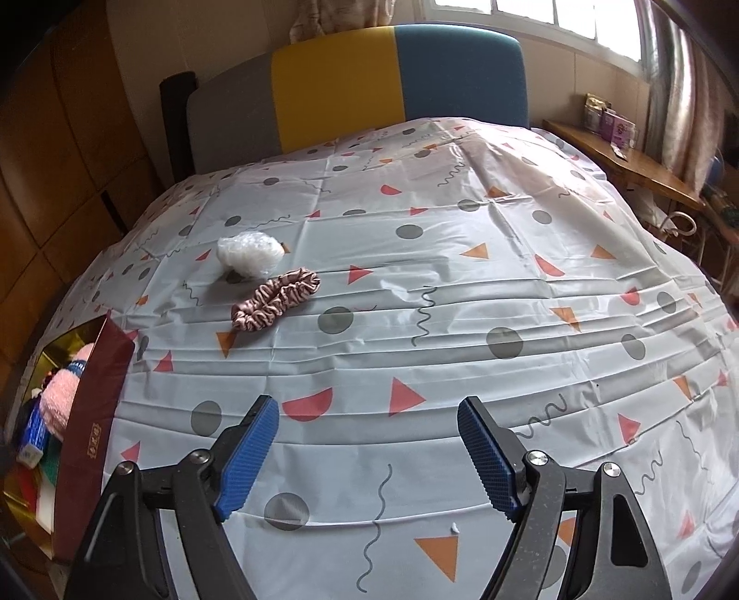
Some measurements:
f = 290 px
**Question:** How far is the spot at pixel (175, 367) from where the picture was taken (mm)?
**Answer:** 223 mm.

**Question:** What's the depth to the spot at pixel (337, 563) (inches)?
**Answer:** 4.7 in.

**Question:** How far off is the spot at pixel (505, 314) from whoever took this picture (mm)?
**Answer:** 219 mm.

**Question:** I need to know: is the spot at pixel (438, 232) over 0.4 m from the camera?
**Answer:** No.

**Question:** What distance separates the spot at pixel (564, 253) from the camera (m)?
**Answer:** 0.253 m.

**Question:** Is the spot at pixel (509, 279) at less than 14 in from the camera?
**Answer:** Yes.

